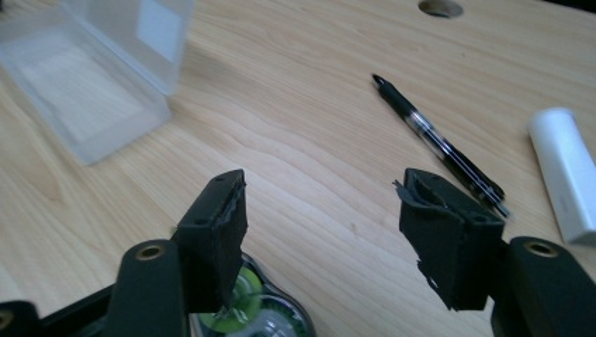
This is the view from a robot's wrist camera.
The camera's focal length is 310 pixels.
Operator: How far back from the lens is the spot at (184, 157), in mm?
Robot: 209
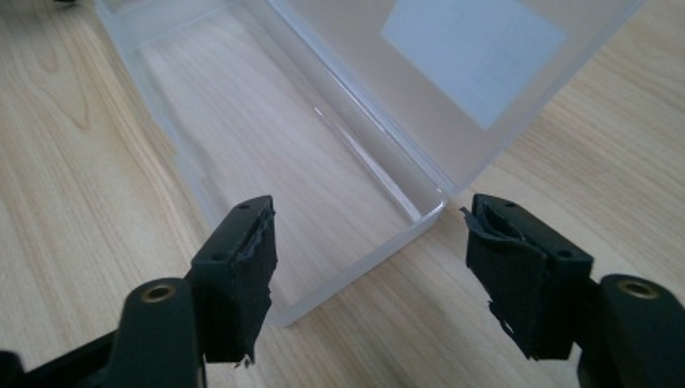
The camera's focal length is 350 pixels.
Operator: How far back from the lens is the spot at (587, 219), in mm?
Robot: 132
